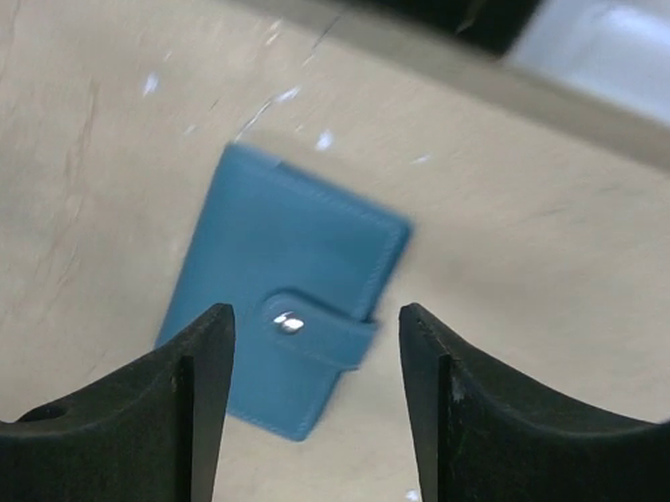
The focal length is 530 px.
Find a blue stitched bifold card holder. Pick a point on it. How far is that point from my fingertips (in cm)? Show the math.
Where the fingertips would meet: at (316, 315), depth ~ 15.0 cm
Blue stitched bifold card holder: at (289, 248), depth ~ 19.7 cm
Ahead = object depth - fingertip depth = 19.7 - 15.0 = 4.7 cm
Right of the fingertips ~ -1.0 cm
Down from the fingertips ~ -2.0 cm
Straight-line distance = sqrt(ahead**2 + right**2 + down**2) = sqrt(4.7**2 + (-1.0)**2 + (-2.0)**2) = 5.2 cm
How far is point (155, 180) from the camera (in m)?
0.215
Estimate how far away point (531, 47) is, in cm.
14.9
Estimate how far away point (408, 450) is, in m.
0.235
